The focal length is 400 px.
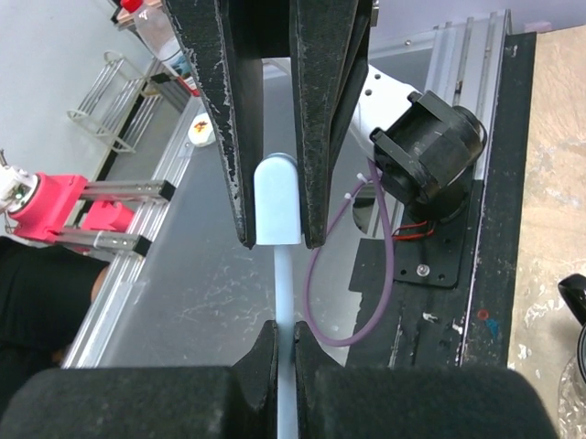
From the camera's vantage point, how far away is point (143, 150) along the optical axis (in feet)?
8.359

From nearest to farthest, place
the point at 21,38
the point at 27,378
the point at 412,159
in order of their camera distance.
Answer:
the point at 412,159
the point at 27,378
the point at 21,38

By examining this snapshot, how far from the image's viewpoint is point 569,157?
1.344 ft

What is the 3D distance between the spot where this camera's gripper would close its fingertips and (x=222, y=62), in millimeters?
90

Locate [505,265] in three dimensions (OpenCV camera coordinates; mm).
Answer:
(214, 46, 396)

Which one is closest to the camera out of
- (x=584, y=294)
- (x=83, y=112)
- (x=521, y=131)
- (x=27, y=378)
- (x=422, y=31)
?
(x=584, y=294)

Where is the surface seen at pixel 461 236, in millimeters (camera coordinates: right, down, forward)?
(178, 18, 420)

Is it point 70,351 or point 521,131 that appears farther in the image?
point 70,351

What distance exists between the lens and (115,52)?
2598 millimetres

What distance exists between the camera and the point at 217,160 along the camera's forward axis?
69.8 cm

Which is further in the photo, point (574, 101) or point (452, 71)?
point (452, 71)

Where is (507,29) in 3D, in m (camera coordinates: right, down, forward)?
(0.288, -0.255, 0.530)

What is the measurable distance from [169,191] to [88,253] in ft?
1.073

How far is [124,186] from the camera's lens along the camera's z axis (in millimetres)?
770

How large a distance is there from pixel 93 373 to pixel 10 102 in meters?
2.726

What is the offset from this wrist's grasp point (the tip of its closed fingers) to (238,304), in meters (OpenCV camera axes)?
(-0.071, 0.075, 0.382)

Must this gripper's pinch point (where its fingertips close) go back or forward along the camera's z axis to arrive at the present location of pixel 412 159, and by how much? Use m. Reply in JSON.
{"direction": "forward", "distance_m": 0.190}

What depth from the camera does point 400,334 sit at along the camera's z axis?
1.329 ft

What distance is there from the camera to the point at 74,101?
2441 mm

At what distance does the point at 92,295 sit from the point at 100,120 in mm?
2112

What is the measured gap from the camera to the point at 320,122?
0.367ft

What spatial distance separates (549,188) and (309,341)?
15.73 inches

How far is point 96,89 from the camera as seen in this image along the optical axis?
2528 mm

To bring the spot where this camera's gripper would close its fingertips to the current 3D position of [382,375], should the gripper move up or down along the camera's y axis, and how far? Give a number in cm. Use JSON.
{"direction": "up", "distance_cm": 2.4}

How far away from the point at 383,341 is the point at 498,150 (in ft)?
0.842

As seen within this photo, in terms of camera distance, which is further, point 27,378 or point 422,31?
point 27,378

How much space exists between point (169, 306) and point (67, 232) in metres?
0.354
